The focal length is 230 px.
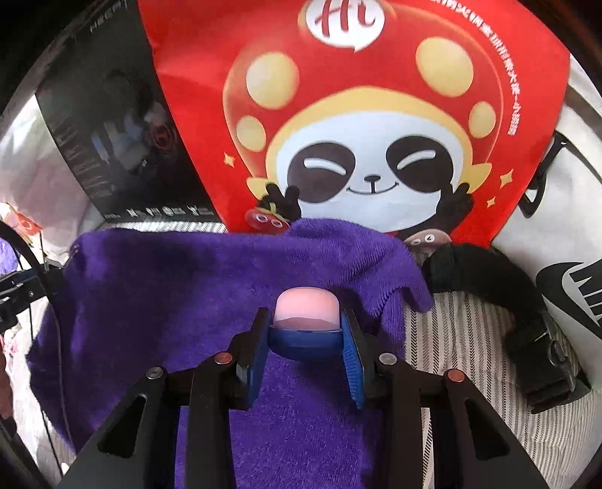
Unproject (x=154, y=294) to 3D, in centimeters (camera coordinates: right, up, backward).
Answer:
(-12.6, -3.3, -16.1)

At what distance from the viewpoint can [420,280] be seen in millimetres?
114

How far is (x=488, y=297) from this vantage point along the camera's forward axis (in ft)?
0.44

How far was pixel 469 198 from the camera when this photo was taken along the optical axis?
11.5 centimetres

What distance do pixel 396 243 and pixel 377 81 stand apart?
84 mm

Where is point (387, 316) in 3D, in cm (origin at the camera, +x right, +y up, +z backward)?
(4.2, -3.1, -11.0)

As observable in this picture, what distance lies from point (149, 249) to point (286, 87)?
15.9 cm

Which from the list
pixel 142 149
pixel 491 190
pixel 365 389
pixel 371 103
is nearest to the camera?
pixel 365 389

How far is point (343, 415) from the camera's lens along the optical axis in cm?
10.6

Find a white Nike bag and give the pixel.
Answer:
(564, 245)

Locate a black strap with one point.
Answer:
(526, 320)

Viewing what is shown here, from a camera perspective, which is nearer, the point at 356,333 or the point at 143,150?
the point at 356,333

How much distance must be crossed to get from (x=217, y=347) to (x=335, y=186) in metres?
0.12

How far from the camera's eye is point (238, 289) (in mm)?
155

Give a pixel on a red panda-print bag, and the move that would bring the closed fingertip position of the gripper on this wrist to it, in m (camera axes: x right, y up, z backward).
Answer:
(357, 113), offset (0.023, 0.102, 0.039)

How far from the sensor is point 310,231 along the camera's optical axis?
140mm

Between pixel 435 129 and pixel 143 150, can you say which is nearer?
pixel 435 129

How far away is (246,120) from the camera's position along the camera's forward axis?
0.336 ft

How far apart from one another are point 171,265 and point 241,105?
13.2 centimetres

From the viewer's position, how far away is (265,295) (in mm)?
151
